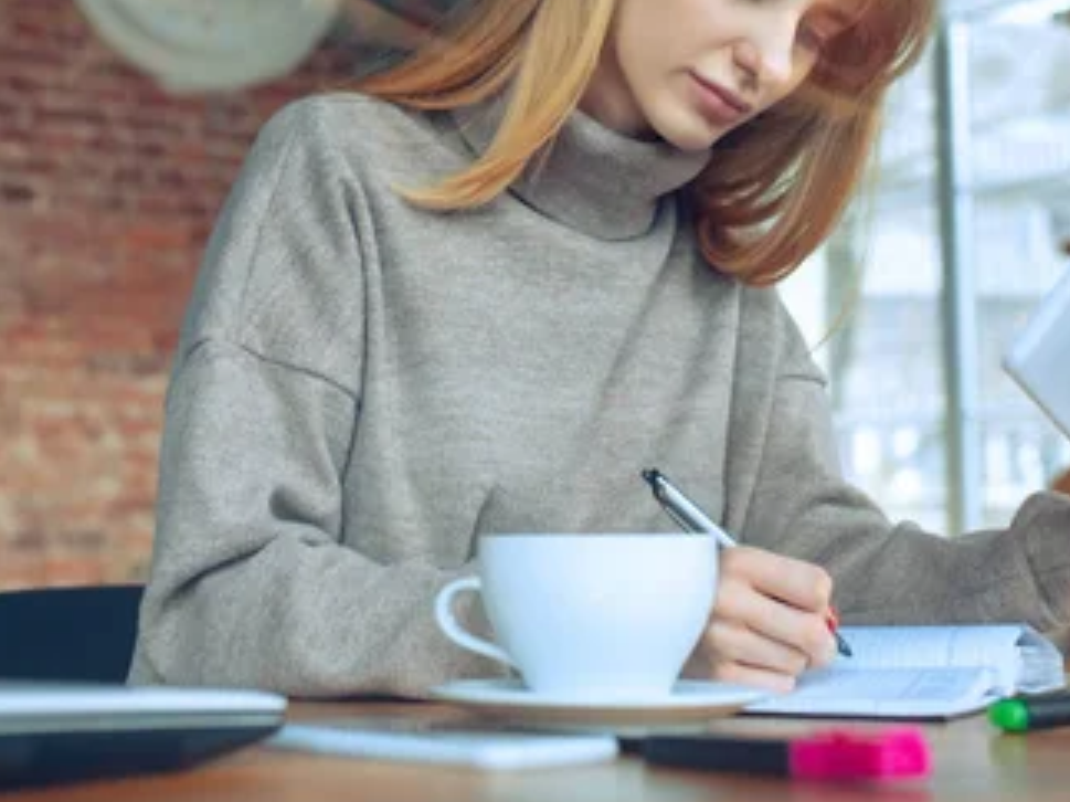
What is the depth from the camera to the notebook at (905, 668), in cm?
90.6
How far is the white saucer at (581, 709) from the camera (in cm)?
65.2
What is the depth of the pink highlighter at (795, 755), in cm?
52.0
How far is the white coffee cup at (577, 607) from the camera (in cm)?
68.1
